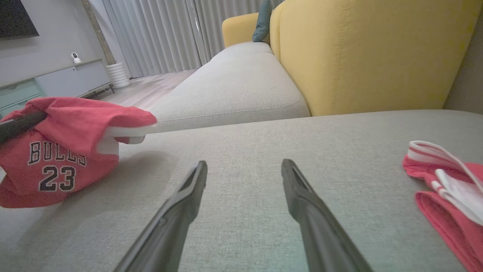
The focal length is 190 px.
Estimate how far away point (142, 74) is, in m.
3.65
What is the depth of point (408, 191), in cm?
18.0
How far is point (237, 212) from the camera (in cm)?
18.6
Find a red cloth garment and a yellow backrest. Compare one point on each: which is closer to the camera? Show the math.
Red cloth garment: at (61, 157), depth ~ 21.7 cm
Yellow backrest: at (369, 53), depth ~ 38.7 cm
Depths: 21.7 < 38.7
Closer to the camera: red cloth garment
